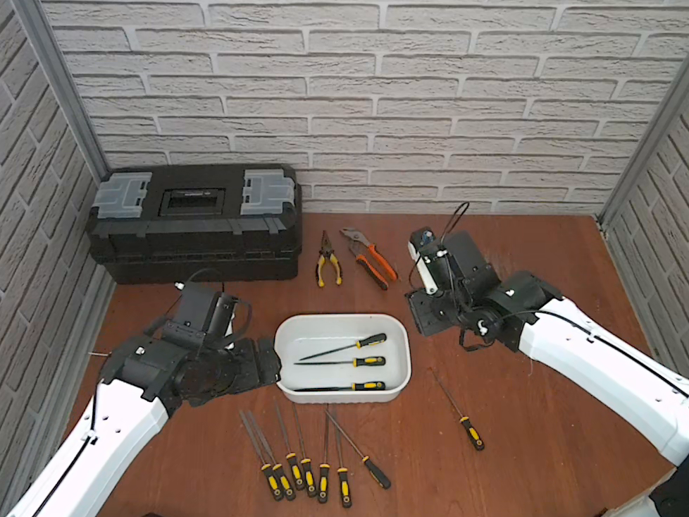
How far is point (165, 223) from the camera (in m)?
0.972
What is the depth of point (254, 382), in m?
0.671
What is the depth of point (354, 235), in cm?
117.8
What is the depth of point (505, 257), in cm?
115.8
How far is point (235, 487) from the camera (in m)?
0.839
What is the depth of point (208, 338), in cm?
59.3
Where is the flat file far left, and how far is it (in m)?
(269, 472), 0.850 m
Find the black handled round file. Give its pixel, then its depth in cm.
(382, 479), 83.9 cm
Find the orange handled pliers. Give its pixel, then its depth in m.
(368, 255), 1.145 m
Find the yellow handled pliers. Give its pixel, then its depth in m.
(325, 252), 1.144 m
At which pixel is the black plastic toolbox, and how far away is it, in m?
(241, 221), 0.979 m
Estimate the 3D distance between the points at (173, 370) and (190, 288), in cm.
11.7
